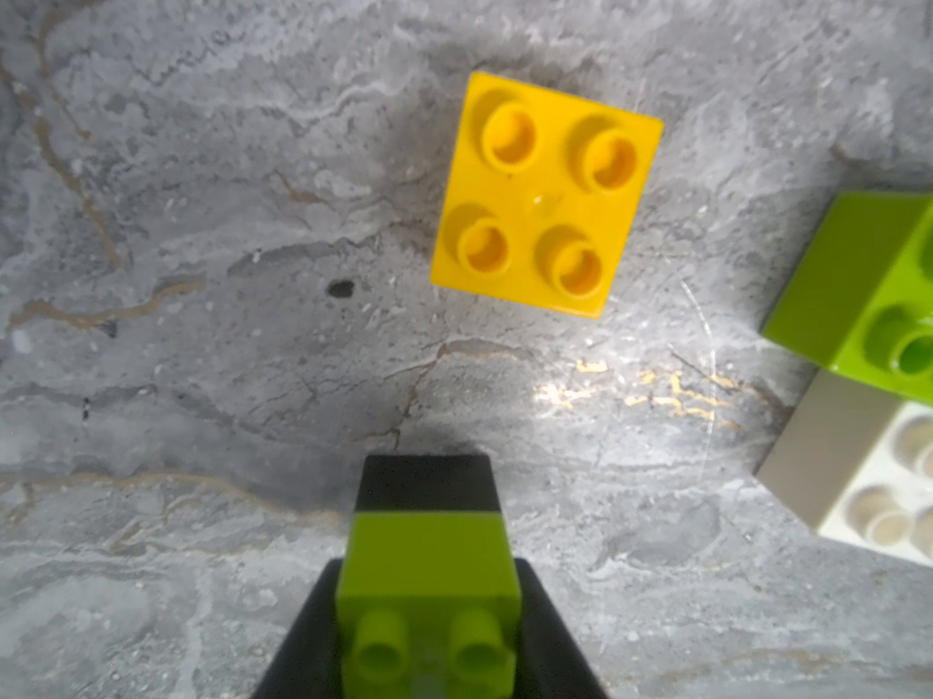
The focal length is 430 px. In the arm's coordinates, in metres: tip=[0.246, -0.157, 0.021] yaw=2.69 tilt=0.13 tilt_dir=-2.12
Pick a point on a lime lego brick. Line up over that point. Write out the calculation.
Lime lego brick: pixel (429, 591)
Going straight down, the gripper lands at: (432, 591)
Offset right in the image ≈ -0.001 m
Offset up in the image ≈ 0.020 m
Image right, in the arm's axes = (cos(yaw), sin(yaw)) = (cos(2.69), sin(2.69)) = (-0.900, 0.436)
Image up, in the arm's axes = (-sin(yaw), cos(yaw)) = (-0.436, -0.900)
Move = offset right × image right + offset up × image up = -0.001 × (-0.900, 0.436) + 0.020 × (-0.436, -0.900) = (-0.008, -0.018) m
Goal = tip + move = (0.246, -0.157) + (-0.008, -0.018) = (0.238, -0.175) m
Length of the move = √((-0.008)² + (-0.018)²) = 0.01970 m
Lined up before the move (within 0.02 m)? 0.01970 < 0.02, so yes
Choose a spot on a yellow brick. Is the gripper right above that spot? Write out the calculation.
Yellow brick: pixel (552, 158)
Going straight down, the gripper lands at: (432, 591)
Offset right in the image ≈ 0.018 m
Offset up in the image ≈ 0.083 m
Image right, in the arm's axes = (cos(yaw), sin(yaw)) = (cos(2.69), sin(2.69)) = (-0.900, 0.436)
Image up, in the arm's axes = (-sin(yaw), cos(yaw)) = (-0.436, -0.900)
Move = offset right × image right + offset up × image up = 0.018 × (-0.900, 0.436) + 0.083 × (-0.436, -0.900) = (-0.052, -0.067) m
Goal = tip + move = (0.246, -0.157) + (-0.052, -0.067) = (0.194, -0.224) m
Length of the move = √((-0.052)² + (-0.067)²) = 0.085 m
Lined up (within 0.02 m)? 0.085 ≥ 0.02, so no
